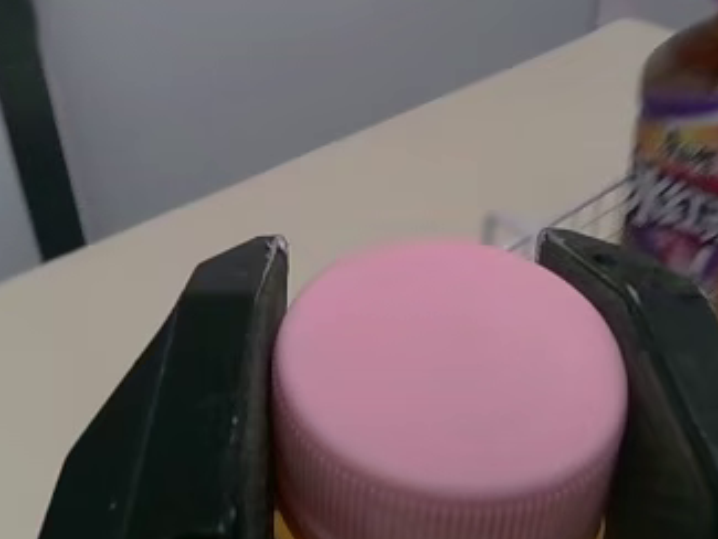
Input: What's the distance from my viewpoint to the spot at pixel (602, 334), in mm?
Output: 80mm
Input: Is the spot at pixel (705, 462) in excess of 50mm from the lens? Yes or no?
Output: yes
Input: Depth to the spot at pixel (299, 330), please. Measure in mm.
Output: 81mm
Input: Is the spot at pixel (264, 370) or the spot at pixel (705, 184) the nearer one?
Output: the spot at pixel (264, 370)
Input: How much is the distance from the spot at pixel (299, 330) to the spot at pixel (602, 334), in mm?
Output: 27mm
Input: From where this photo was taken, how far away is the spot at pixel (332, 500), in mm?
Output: 74mm
